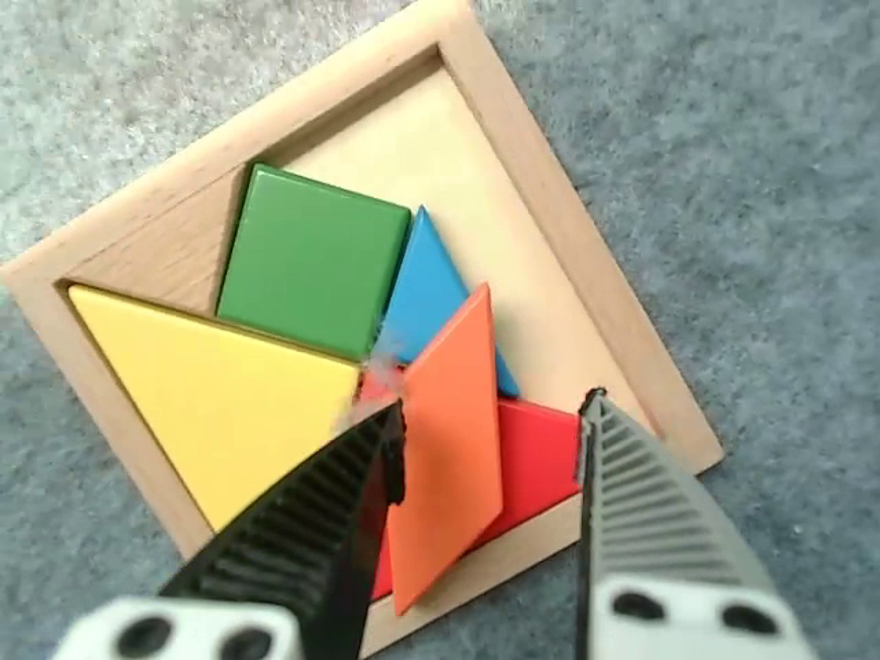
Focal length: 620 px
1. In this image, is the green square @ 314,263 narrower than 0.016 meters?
No.
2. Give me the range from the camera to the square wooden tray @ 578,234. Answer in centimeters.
Roughly 13.7 centimeters from the viewpoint.
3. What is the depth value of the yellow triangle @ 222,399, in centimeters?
About 14.1 centimeters from the camera.
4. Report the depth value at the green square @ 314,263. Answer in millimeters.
137 millimeters or so.
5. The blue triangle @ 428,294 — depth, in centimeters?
It's roughly 13.8 centimeters from the lens.
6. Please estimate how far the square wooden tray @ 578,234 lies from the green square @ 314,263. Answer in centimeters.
Estimated: 5.9 centimeters.
